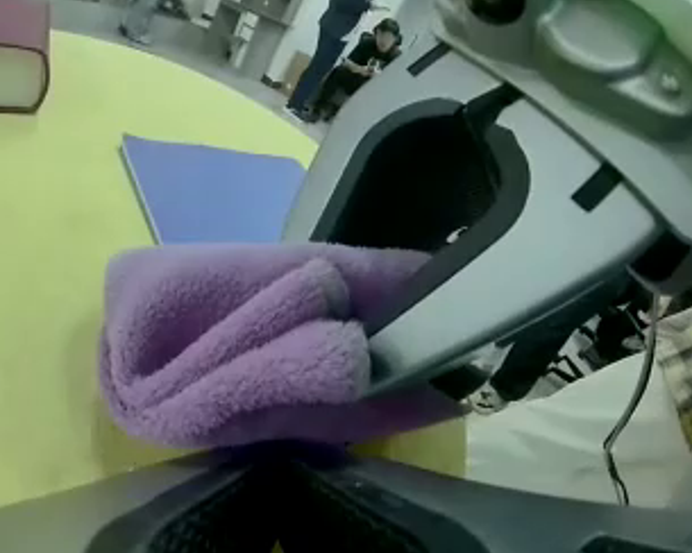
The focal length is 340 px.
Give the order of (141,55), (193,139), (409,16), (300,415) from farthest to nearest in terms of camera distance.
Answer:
(409,16) > (141,55) > (193,139) > (300,415)

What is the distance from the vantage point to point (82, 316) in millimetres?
98

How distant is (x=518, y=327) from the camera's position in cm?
10.3

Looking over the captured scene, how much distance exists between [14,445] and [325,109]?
406.9cm

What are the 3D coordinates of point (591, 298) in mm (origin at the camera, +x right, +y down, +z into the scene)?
(76, 7, 99)

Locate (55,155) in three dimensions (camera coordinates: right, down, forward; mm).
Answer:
(-157, -69, 140)

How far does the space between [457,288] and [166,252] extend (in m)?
0.089

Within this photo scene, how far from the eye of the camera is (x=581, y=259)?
95 mm

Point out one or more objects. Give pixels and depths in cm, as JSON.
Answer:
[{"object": "bunched purple cloth", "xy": [228, 347], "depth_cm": 9.4}, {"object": "thin blue book", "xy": [218, 184], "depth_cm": 20.1}]

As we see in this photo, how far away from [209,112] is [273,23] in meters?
4.277

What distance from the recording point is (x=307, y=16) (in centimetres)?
341.7

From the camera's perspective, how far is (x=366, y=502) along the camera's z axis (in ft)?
0.186

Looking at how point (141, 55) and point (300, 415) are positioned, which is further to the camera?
point (141, 55)

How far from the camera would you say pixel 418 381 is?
0.120 metres

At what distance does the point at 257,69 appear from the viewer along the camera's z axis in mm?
3682

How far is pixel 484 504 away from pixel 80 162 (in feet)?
0.723

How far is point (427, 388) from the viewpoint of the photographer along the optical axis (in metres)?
0.123
